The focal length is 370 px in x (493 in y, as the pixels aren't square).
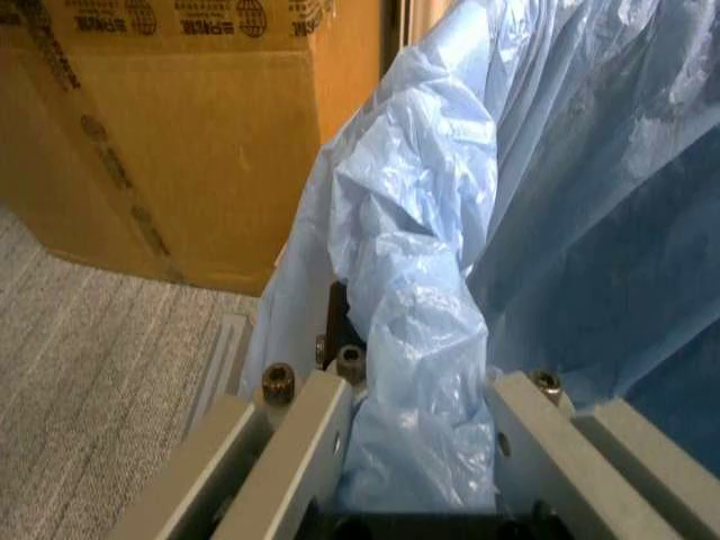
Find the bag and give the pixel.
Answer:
(420, 339)

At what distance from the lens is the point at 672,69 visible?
0.506 feet

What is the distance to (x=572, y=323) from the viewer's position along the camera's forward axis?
9.27 inches

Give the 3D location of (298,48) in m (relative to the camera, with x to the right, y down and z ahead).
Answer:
(-0.051, -0.146, 0.318)

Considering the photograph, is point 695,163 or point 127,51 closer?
point 695,163

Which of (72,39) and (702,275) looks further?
(72,39)

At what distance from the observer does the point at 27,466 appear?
0.433 metres

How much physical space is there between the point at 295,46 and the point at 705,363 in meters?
0.329

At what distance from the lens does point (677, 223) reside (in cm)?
18.4

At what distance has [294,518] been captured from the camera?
0.064 meters

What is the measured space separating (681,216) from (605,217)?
3.2 centimetres

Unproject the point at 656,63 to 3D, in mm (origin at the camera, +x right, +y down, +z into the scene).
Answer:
(131, -67, 156)

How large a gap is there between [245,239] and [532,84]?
1.248 feet

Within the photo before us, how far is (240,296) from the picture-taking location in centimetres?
54.5

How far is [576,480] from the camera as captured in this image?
0.061 metres

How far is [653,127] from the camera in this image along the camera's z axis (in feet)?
0.557

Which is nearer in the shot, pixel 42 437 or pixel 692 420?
pixel 692 420

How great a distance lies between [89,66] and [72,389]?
322mm
